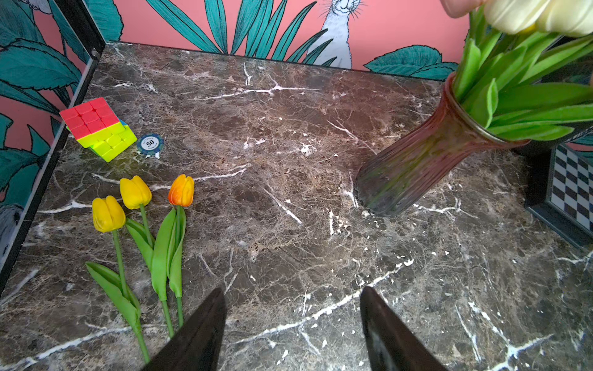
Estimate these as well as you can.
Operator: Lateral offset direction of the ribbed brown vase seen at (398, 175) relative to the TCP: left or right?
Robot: Right
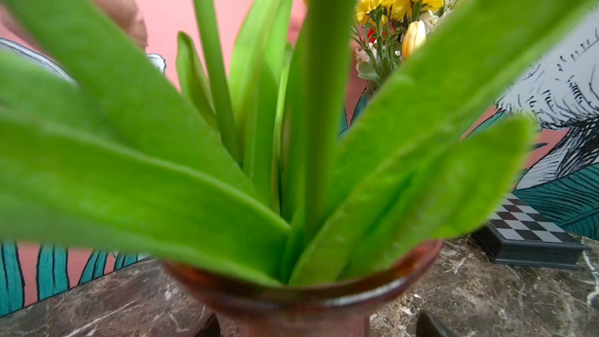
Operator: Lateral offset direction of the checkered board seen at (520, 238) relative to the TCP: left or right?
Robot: Right
